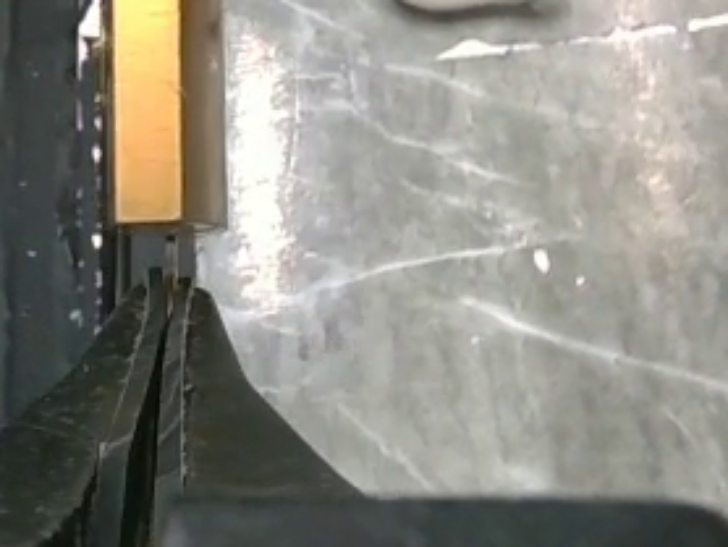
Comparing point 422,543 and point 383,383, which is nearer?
point 422,543

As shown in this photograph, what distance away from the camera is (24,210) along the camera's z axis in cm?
42.5

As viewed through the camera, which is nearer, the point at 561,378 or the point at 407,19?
the point at 561,378

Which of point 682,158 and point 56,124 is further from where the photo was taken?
point 56,124

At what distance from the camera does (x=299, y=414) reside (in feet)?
1.308

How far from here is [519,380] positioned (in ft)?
1.278

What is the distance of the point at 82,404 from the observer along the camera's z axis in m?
0.097

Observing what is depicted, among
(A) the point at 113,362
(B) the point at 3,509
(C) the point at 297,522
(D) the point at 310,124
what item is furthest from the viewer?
(D) the point at 310,124

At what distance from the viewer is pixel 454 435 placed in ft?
1.279

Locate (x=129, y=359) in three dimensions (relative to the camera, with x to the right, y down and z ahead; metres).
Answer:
(-0.025, 0.009, 0.111)

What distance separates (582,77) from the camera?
40.3 centimetres

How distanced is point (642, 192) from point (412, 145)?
86 millimetres

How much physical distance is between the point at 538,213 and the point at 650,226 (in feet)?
0.129

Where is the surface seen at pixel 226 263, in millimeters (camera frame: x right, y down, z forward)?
(-55, -4, 412)

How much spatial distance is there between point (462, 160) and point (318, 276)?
71 mm

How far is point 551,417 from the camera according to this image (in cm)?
38.6

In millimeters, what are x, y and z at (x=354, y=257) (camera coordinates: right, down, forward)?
(-4, -6, 404)

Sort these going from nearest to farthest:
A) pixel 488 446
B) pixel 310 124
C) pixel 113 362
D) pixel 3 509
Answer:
pixel 3 509, pixel 113 362, pixel 488 446, pixel 310 124

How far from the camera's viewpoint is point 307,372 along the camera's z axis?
1.314 feet

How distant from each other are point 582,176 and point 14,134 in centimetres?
23.5

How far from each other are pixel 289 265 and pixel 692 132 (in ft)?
0.515

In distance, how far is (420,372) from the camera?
39.5 cm

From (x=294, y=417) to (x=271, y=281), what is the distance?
53 mm
